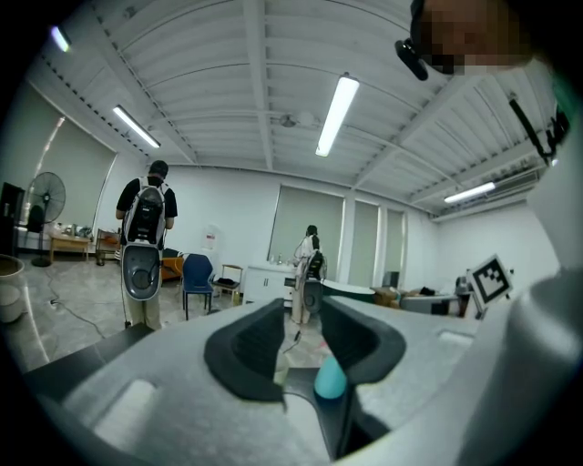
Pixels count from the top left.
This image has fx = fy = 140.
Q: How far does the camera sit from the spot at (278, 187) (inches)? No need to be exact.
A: It's 113 in away.
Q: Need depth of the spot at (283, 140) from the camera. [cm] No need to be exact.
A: The spot at (283, 140) sits about 201 cm away.
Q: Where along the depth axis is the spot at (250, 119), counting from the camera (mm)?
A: 1605 mm from the camera.
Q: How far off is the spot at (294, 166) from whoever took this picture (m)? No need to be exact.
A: Looks like 2.67 m.
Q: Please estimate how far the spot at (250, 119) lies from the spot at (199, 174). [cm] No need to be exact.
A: About 192 cm, straight-line.
